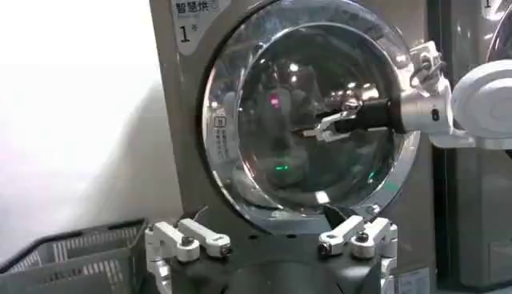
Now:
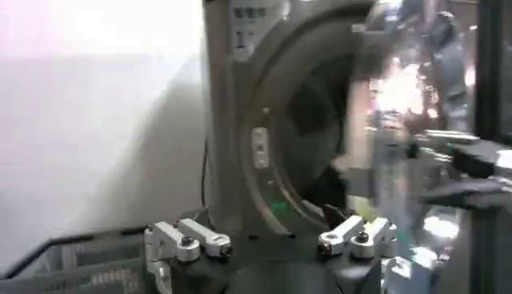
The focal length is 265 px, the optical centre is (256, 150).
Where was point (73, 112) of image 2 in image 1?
[55, 114]
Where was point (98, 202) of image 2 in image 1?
[87, 201]
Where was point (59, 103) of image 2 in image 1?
[41, 106]
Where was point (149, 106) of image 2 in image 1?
[130, 105]
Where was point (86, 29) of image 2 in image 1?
[61, 31]
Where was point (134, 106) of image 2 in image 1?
[116, 106]
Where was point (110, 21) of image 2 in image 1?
[86, 23]
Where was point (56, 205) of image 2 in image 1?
[45, 206]
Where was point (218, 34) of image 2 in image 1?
[165, 30]
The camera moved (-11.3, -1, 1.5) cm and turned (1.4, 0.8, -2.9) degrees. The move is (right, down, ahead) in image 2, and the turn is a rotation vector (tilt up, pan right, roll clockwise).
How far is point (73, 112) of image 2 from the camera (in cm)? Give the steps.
Same point in image 1: (55, 114)
Lens distortion: small
Without the rotation = (55, 114) rotated by (-1.4, -0.8, 2.9) degrees = (52, 110)
Parallax in x = 52 - 73 = -21 px
Pixels from centre = 52 - 256 = -204 px
Depth = (focal length * move right - pixels from centre * move ahead) / parallax = (265 * (-11.3) - (-204) * 1.5) / (-21) = (-2994.5 - (-306)) / (-21) = -2688.5 / (-21) = 128.0 cm
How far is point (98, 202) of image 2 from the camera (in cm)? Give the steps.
Same point in image 1: (87, 201)
Lens distortion: small
Without the rotation = (87, 201) rotated by (-1.4, -0.8, 2.9) degrees = (78, 199)
Parallax in x = 78 - 98 = -20 px
Pixels from centre = 78 - 256 = -178 px
Depth = (focal length * move right - pixels from centre * move ahead) / parallax = (265 * (-11.3) - (-178) * 1.5) / (-20) = (-2994.5 - (-267)) / (-20) = -2727.5 / (-20) = 136.4 cm
